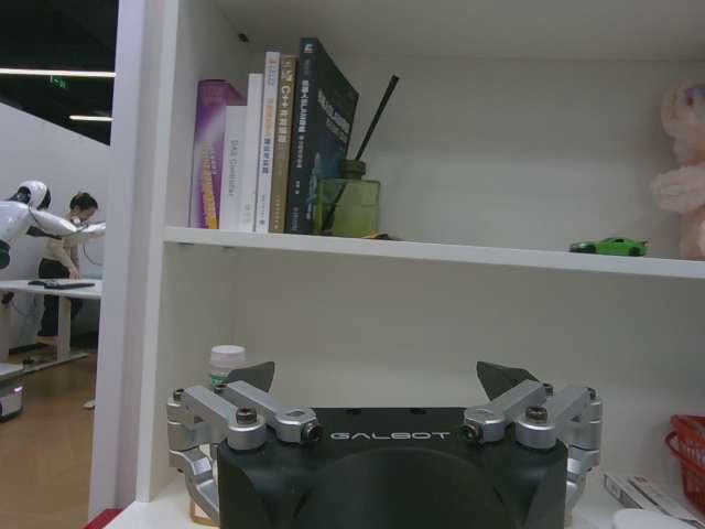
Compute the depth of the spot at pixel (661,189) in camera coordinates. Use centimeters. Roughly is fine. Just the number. 58
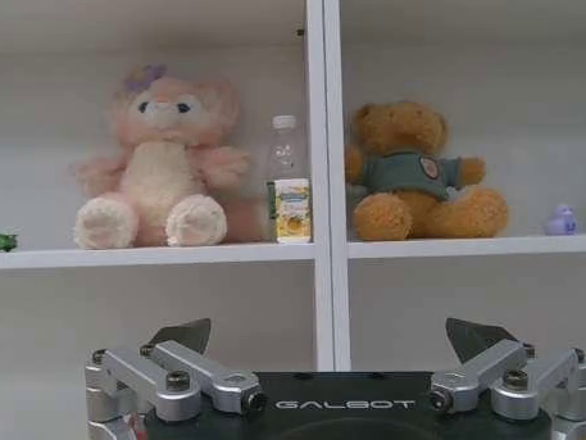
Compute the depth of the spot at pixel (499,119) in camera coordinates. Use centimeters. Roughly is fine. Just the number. 83
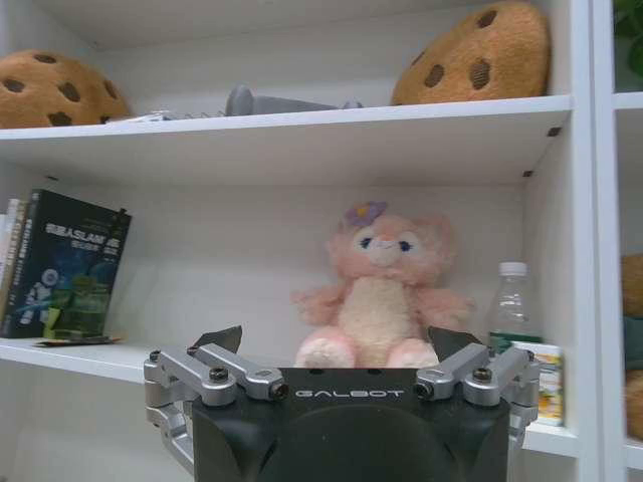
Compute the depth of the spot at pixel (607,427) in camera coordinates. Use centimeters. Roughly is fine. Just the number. 36
